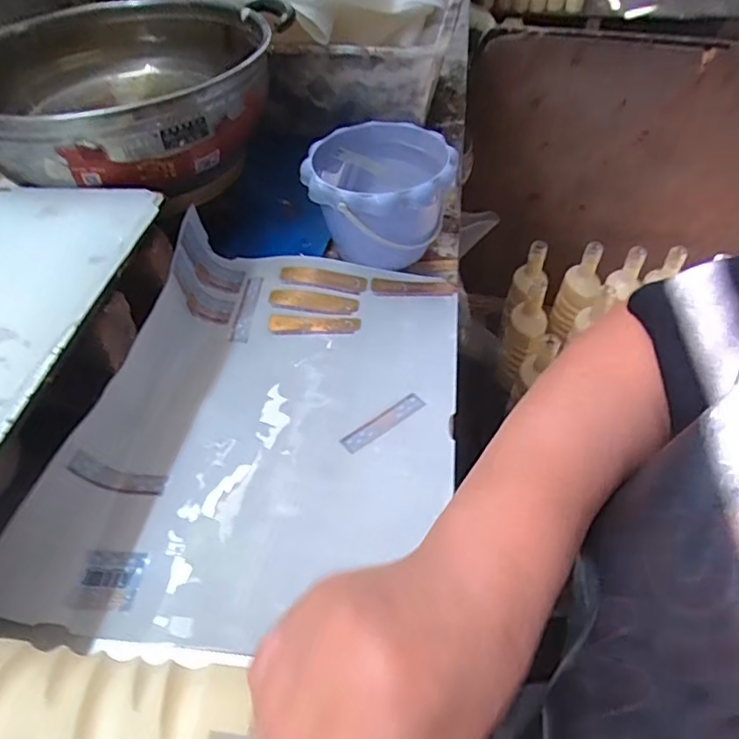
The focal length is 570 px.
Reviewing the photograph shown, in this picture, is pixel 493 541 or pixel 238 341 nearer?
pixel 493 541

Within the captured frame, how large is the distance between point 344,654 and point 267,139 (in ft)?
2.130

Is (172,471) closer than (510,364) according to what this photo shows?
Yes

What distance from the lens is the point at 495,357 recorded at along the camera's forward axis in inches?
43.39

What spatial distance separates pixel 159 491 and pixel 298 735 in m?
0.321

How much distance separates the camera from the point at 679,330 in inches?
11.83

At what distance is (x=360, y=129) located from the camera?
2.093 feet

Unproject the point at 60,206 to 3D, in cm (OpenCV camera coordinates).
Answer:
(-28.0, -14.8, 51.9)

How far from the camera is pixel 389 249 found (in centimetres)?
59.0

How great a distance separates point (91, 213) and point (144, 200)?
0.153 feet

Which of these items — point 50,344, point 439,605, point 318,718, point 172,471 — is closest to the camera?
point 318,718

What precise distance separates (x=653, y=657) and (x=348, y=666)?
0.115 metres

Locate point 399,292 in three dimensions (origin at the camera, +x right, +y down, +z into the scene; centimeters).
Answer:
(3.3, -8.4, 62.3)

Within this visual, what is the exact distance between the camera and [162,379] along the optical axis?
20.35 inches

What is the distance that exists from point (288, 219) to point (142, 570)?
0.443m

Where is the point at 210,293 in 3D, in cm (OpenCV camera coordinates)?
(-16.9, -8.0, 60.7)

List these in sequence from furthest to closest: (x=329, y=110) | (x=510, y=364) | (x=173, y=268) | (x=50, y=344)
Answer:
(x=510, y=364) > (x=329, y=110) > (x=173, y=268) > (x=50, y=344)

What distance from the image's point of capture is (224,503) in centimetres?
45.8

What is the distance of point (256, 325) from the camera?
588mm

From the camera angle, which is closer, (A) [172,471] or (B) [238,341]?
(A) [172,471]

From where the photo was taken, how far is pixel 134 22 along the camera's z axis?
67.8 centimetres

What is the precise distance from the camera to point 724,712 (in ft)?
0.615

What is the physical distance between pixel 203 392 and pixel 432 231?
0.285 meters
